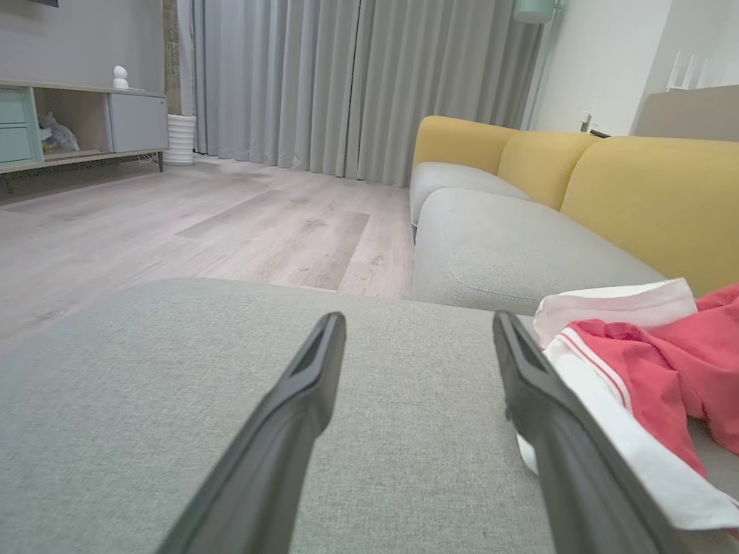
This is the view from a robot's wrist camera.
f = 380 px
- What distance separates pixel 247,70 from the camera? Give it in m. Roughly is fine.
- Approximately 3.45 m.
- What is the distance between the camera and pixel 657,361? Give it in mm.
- Approximately 248 mm.
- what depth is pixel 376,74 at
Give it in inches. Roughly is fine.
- Approximately 132 in.
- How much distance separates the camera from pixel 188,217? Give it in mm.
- Approximately 1863 mm.
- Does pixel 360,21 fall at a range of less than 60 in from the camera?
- No.
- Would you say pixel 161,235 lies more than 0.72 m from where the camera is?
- Yes.
